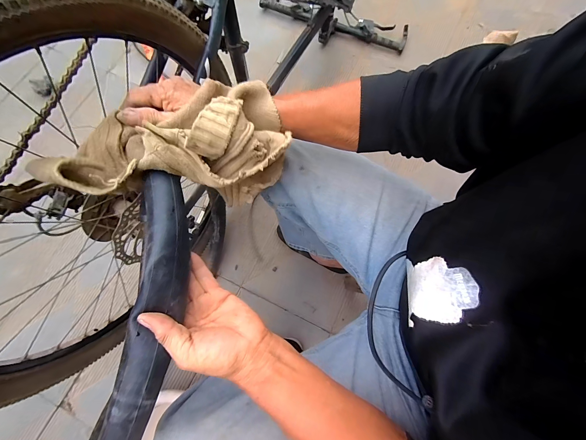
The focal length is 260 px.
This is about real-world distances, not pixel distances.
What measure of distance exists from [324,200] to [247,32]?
93.6cm

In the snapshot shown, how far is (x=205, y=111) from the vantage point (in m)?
0.27

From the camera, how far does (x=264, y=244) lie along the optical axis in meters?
0.82

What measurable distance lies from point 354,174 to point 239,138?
0.21m

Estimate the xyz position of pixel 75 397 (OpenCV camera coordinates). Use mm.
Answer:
(-601, 491, 721)

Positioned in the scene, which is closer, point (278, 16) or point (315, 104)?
point (315, 104)

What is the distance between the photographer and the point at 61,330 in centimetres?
80.9

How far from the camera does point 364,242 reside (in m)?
0.43

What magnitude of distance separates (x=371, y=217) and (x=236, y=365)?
0.929ft

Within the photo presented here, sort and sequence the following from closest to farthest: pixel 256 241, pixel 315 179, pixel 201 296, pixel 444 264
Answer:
pixel 444 264 → pixel 201 296 → pixel 315 179 → pixel 256 241

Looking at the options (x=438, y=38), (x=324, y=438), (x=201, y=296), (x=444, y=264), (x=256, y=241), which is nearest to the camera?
(x=444, y=264)

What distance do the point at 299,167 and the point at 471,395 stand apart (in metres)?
0.33

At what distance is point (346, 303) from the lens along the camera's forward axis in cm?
76.6

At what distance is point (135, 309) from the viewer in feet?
0.80

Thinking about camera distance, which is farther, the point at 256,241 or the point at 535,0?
the point at 535,0

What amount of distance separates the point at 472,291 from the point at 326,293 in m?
0.59

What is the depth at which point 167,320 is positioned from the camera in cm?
24.7

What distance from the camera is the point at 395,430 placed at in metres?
0.27

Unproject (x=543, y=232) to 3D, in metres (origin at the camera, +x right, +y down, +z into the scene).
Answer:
(0.162, 0.008, 0.169)

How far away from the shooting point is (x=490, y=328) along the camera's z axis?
0.663ft

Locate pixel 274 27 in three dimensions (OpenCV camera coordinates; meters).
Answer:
(-0.074, -0.775, 1.050)

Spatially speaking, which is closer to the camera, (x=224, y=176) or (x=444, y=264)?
(x=444, y=264)

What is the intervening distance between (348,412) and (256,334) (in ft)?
0.39
